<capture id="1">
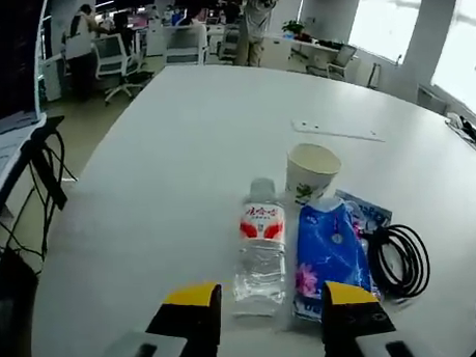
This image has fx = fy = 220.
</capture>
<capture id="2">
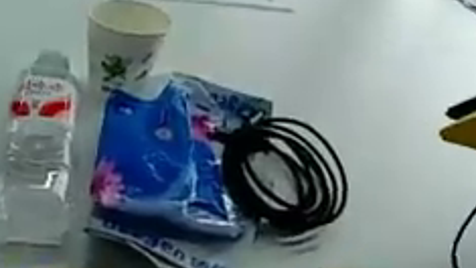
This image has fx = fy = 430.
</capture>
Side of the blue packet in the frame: left.
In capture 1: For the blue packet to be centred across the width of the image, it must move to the left.
